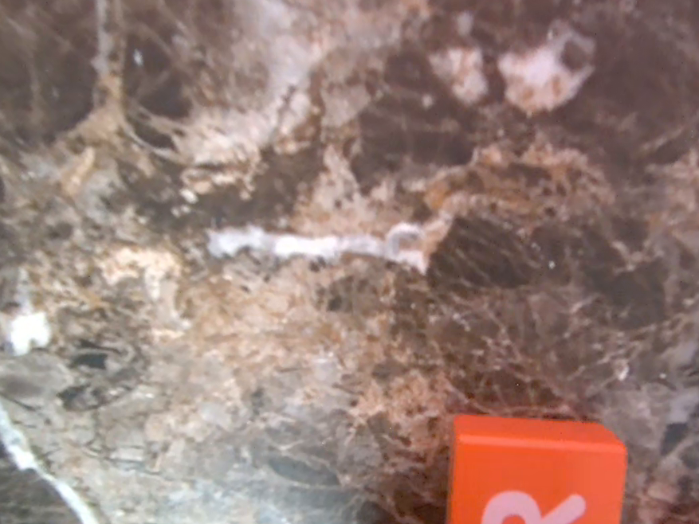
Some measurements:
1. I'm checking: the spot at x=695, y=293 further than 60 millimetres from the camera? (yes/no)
yes
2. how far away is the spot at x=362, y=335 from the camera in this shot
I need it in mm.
Looks like 106 millimetres.
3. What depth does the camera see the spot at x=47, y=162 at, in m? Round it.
0.11 metres from the camera.
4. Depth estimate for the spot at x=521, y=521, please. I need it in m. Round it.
I'd say 0.09 metres.
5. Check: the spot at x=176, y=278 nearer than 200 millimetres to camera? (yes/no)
yes
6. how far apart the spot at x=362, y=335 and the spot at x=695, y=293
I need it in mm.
roughly 65 millimetres
